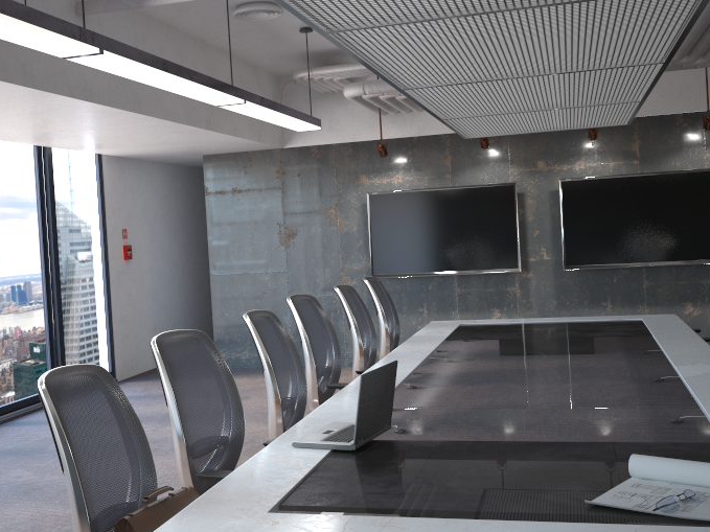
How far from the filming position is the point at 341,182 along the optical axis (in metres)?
10.5

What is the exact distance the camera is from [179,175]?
12.3m

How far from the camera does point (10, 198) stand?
860 centimetres

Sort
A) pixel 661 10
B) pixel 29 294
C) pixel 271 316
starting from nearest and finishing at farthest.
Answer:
pixel 661 10
pixel 271 316
pixel 29 294

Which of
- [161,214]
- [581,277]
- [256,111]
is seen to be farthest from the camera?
[161,214]

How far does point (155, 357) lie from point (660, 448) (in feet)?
6.37

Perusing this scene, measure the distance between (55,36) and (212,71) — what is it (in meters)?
4.76

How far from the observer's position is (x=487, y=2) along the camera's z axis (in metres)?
3.23

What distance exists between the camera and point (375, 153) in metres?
10.4

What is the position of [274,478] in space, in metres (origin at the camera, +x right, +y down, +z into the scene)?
(-0.27, 0.70, 3.08)

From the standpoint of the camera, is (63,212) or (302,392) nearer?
(302,392)

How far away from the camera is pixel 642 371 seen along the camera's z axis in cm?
485

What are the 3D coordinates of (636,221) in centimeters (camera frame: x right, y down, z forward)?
(286, -46, 970)

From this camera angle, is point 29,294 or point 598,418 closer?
point 598,418

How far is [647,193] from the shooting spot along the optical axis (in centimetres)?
966

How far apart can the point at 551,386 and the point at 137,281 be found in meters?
7.28

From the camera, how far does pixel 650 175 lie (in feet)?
31.6

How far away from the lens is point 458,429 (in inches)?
146

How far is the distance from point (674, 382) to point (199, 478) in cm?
232

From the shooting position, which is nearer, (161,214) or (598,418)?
(598,418)

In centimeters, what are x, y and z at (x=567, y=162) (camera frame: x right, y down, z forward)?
(223, -109, 994)

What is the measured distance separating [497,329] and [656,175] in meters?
3.57

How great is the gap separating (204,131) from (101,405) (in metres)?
5.71
